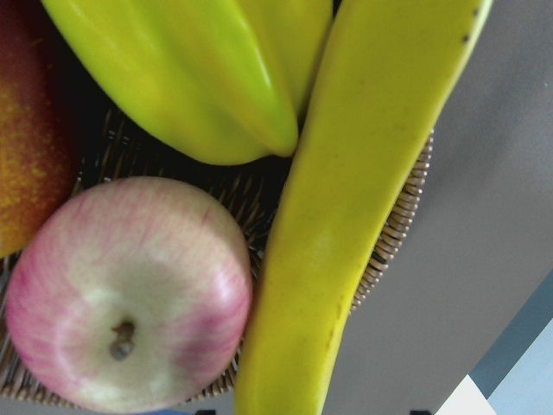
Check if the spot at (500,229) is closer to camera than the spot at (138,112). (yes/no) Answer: no
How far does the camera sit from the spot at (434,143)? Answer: 19.3 centimeters
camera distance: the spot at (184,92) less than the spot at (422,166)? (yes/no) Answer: yes
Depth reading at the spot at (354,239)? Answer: 12.7 centimeters
